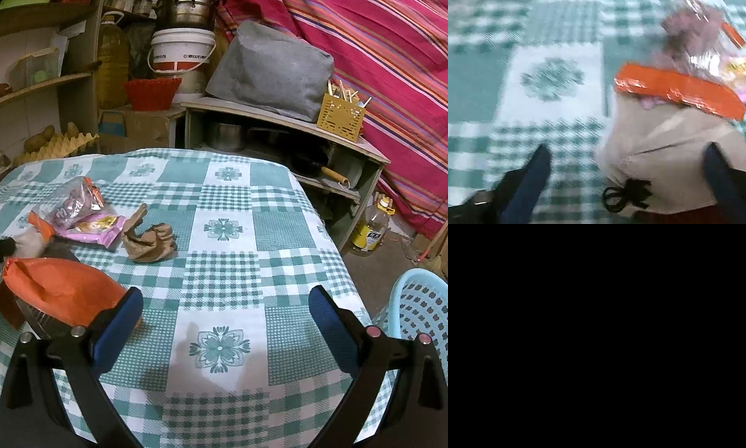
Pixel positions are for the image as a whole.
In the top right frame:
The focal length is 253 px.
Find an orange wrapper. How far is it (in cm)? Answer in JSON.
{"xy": [679, 91], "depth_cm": 15.3}
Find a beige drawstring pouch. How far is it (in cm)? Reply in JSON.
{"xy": [667, 150], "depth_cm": 12.1}
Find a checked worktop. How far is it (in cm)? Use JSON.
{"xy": [463, 85], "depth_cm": 17.5}
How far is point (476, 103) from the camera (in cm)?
16.7
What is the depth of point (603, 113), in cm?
17.6
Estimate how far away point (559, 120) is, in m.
0.168
